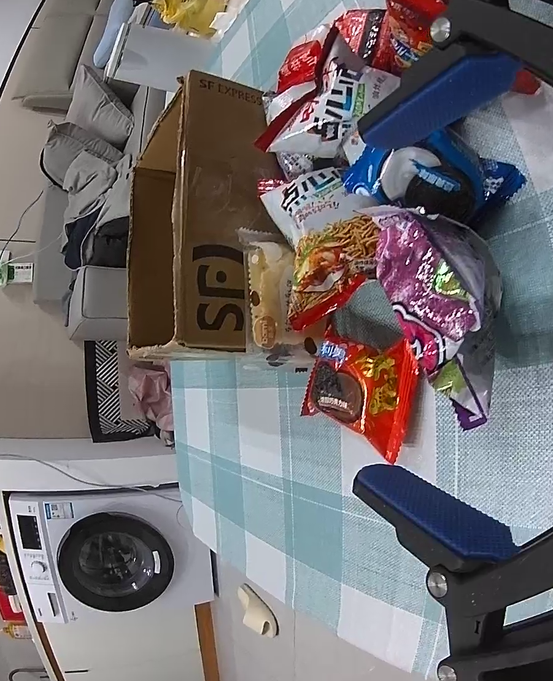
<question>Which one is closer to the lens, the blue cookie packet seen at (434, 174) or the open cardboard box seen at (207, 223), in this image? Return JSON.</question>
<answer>{"answer": "blue cookie packet"}</answer>
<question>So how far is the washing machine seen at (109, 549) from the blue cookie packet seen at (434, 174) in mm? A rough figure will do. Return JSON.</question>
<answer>{"answer_mm": 1818}</answer>
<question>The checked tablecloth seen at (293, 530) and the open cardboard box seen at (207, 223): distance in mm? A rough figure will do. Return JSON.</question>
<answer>{"answer_mm": 254}</answer>
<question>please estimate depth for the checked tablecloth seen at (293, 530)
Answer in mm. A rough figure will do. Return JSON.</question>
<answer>{"answer_mm": 297}</answer>
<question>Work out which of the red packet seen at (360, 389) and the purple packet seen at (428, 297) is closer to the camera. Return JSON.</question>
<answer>{"answer": "purple packet"}</answer>
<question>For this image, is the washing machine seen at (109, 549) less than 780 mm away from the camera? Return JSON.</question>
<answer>{"answer": false}</answer>
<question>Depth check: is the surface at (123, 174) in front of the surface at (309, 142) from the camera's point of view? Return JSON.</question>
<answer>{"answer": false}</answer>
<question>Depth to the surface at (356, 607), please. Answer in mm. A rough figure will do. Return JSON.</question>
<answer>{"answer_mm": 227}</answer>
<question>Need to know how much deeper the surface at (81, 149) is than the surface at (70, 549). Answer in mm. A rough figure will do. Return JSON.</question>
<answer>{"answer_mm": 247}</answer>
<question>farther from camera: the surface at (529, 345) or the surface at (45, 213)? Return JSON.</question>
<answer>{"answer": "surface at (45, 213)"}</answer>
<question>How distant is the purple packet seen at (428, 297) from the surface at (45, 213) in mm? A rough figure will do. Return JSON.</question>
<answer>{"answer_mm": 2147}</answer>
